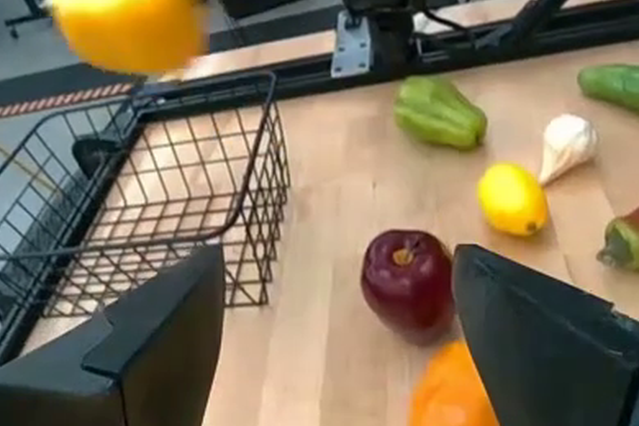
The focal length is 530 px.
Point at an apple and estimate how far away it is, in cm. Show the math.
Position in the image: (407, 267)
Endpoints: (407, 231), (407, 339)
Size in pixels = 339 − 231 = 108 px
True size ≈ 7.5 cm
Depth = focal length × true size / size in pixels = 530 × 7.5 / 108 = 36.8 cm
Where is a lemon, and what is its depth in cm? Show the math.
Position in the image: (512, 199)
Endpoints: (512, 164), (512, 233)
Size in pixels = 233 − 164 = 69 px
True size ≈ 5.6 cm
Depth = focal length × true size / size in pixels = 530 × 5.6 / 69 = 43.0 cm
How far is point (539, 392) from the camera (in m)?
0.076
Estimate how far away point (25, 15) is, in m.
4.620
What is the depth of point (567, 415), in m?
0.070
